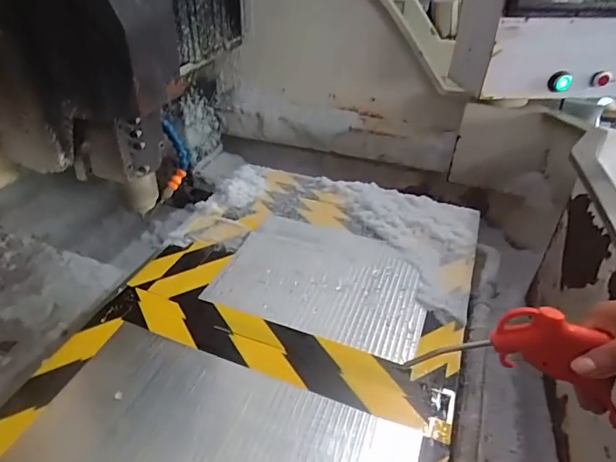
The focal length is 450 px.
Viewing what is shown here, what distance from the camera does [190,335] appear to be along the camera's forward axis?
601 millimetres

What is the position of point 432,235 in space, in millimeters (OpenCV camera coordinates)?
(215, 8, 799)

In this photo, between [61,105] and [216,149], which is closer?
[61,105]

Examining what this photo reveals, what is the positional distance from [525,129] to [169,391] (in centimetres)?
83.7

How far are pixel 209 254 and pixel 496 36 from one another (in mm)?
629

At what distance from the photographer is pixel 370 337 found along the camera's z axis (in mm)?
617

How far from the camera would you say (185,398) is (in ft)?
1.724

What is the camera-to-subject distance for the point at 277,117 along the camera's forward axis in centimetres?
116.1

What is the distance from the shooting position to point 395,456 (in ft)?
1.599

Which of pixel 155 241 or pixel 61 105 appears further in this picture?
pixel 155 241

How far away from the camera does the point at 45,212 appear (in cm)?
110.9

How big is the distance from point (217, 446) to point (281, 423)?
7.5 centimetres

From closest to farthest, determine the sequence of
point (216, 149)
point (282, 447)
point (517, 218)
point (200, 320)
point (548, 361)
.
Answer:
1. point (548, 361)
2. point (282, 447)
3. point (200, 320)
4. point (517, 218)
5. point (216, 149)

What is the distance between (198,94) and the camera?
1041 mm

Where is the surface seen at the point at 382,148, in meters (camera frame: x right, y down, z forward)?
(0.175, -0.197, 1.089)

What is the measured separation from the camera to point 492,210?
3.531 feet

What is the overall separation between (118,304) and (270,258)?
0.809 ft

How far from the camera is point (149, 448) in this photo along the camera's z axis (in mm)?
475

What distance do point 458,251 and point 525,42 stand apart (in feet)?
1.305

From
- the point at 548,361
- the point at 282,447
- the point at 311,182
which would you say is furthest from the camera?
the point at 311,182

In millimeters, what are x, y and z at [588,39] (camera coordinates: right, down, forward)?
(497, -343, 845)

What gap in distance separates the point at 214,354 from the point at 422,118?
0.758 m

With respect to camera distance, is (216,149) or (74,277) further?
(216,149)
